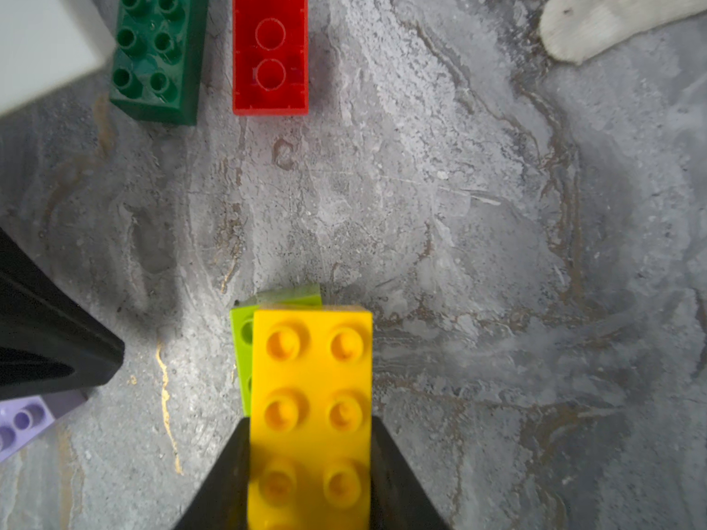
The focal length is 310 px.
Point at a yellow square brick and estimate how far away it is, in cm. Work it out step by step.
Location: (312, 348)
Opposite edges: (250, 423), (370, 425)
Apparent span = √((370 − 250)² + (425 − 423)²) = 120 px
Real span ≈ 3.1 cm
Depth = focal length × real span ÷ apparent span = 310 × 3.1 ÷ 120 = 8.0 cm
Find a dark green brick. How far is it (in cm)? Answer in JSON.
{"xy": [163, 12], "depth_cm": 13.2}
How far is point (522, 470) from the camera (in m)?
0.15
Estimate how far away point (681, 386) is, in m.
0.15
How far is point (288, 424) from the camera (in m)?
0.08
